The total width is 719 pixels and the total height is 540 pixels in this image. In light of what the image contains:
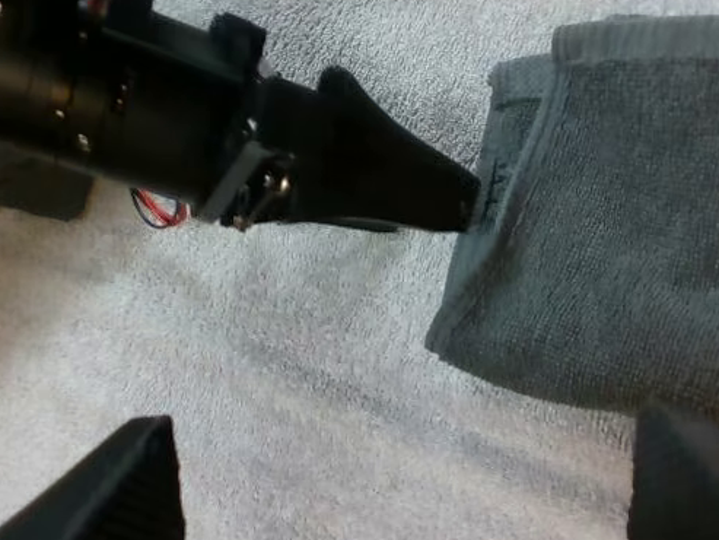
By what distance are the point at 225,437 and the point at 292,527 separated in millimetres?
54

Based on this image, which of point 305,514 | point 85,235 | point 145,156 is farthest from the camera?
point 85,235

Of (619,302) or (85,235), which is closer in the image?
(619,302)

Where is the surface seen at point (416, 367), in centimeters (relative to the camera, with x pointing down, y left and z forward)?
(4.1, -2.4, 37.7)

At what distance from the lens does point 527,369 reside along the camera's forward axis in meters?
0.318

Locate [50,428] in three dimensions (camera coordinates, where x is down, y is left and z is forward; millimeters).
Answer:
(82, 160, 461)

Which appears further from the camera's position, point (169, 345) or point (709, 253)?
point (169, 345)

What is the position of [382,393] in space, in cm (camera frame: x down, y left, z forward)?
(5.3, -1.0, 38.2)

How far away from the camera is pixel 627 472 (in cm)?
33.2

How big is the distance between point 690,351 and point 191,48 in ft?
0.615

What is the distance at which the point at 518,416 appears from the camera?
13.93 inches

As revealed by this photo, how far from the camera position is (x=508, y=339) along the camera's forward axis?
1.044ft

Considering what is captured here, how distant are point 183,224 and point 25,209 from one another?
100 millimetres

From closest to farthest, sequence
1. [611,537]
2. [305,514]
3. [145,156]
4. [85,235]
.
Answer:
[145,156], [611,537], [305,514], [85,235]

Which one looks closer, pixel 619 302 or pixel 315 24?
pixel 619 302

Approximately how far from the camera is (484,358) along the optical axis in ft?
1.069

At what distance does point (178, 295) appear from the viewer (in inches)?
17.38

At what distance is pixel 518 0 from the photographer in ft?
1.286

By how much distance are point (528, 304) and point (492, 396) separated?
60 millimetres

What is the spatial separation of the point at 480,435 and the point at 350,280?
9.1 cm

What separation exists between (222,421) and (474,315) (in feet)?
0.492

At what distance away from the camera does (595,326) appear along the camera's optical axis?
0.303 meters

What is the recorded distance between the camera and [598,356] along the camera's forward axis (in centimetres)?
30.4
